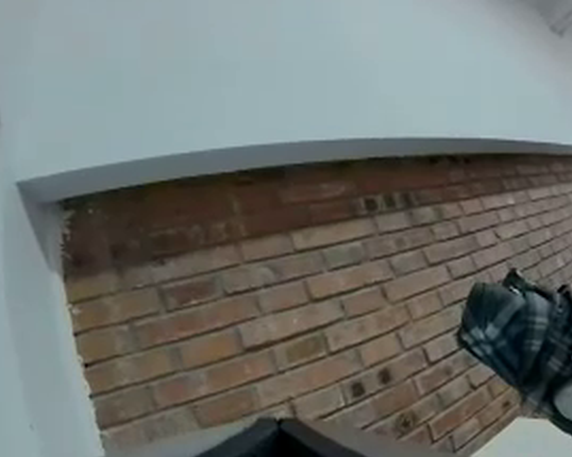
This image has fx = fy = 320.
The distance from the camera to the point at (549, 126) is 48in.
The point at (113, 411) lies at roughly 19in from the camera.
The point at (356, 175) appears at a camera distance of 34in.
A straight line from the point at (251, 254) to the point at (113, 411) would be 16in long.
The point at (534, 358) lies at roughly 6in from the camera.
The distance from the camera to the point at (509, 45) is 58in.
From where the picture was taken, the point at (251, 254) is about 27in away.
